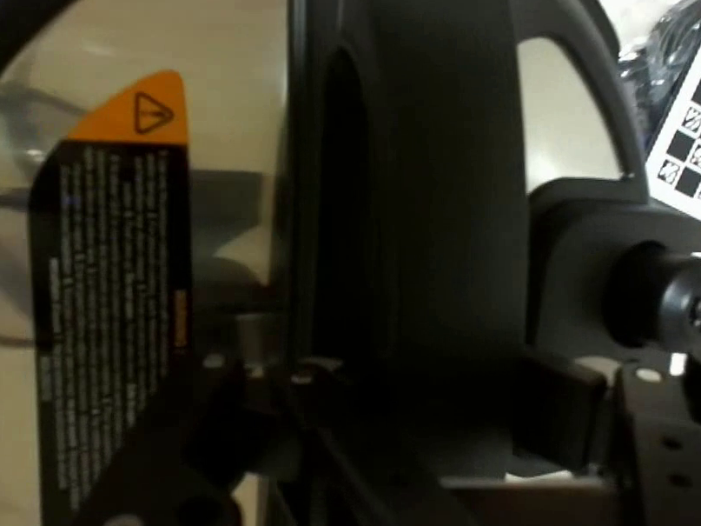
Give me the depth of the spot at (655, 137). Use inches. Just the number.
18.7
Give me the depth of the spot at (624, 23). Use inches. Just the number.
19.1
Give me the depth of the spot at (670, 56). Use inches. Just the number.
19.0
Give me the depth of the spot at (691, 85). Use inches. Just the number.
18.6
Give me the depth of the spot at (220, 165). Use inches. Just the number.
6.0
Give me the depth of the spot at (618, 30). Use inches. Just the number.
19.2
